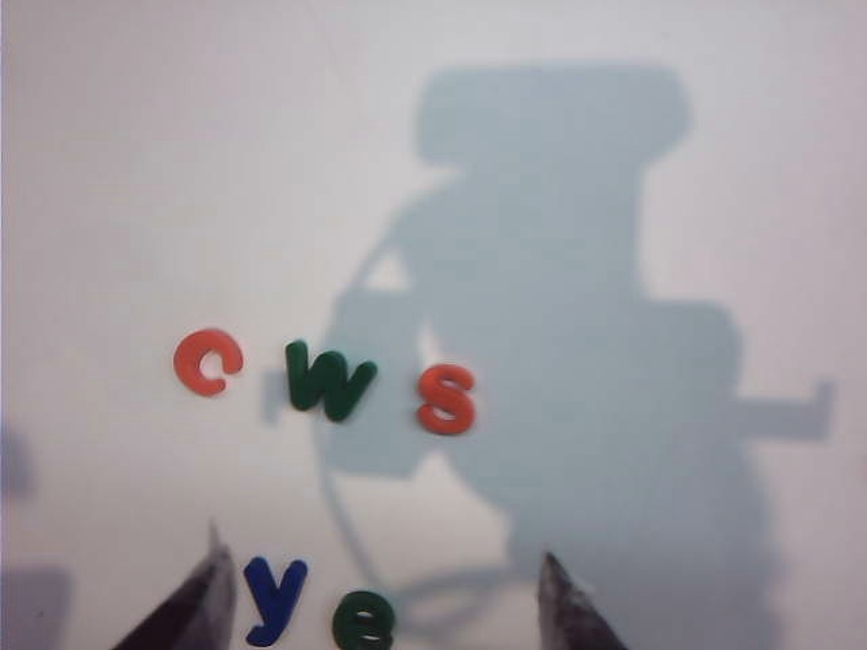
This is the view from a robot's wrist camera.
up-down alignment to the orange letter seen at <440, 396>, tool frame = down by 49 mm
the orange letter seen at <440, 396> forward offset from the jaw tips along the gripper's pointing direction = 104 mm
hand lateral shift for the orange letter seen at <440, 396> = right by 7 mm
